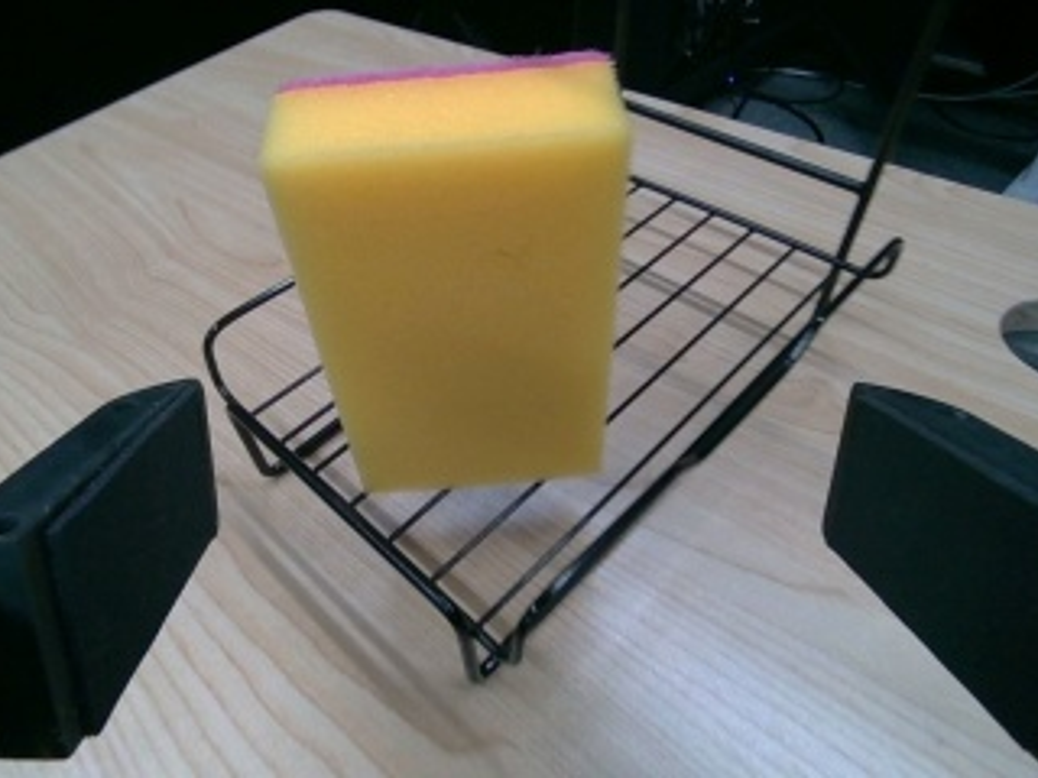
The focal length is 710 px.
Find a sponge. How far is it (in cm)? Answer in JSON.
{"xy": [446, 170], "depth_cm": 13.0}
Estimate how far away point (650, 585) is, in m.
0.217
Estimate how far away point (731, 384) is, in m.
0.267
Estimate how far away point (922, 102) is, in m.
1.629
